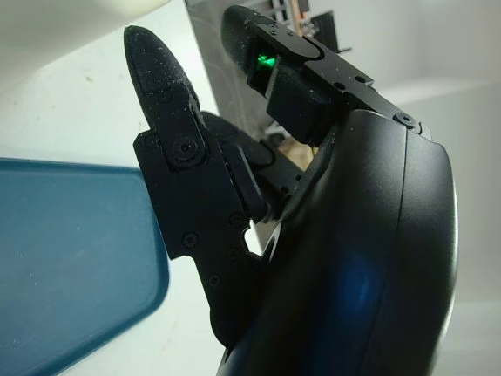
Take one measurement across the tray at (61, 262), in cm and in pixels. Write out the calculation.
Physical span ≈ 17.0 cm
Edges: (84, 165), (84, 355)
Apparent span = 355 - 165 = 190 px
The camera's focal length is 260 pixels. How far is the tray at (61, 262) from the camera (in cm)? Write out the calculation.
Distance from the camera = focal length · physical span / apparent span = 260 · 17.0 / 190 = 23.3 cm
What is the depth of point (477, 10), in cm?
265.0
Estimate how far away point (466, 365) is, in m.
2.81
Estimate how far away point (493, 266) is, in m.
2.82
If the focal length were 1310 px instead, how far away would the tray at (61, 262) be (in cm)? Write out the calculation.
Distance from the camera = focal length · physical span / apparent span = 1310 · 17.0 / 190 = 117.2 cm
